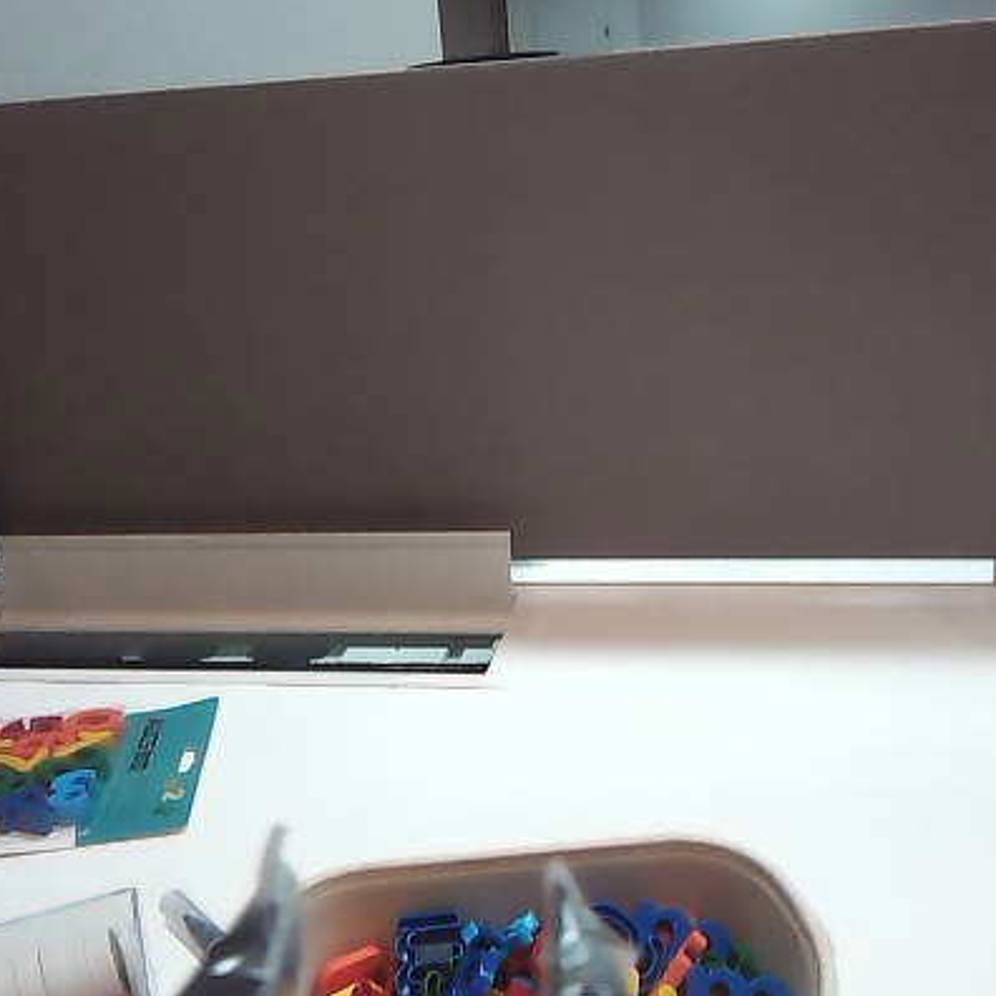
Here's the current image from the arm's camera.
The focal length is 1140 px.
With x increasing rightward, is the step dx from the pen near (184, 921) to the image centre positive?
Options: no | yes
yes

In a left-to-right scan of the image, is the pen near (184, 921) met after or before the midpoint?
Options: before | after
before

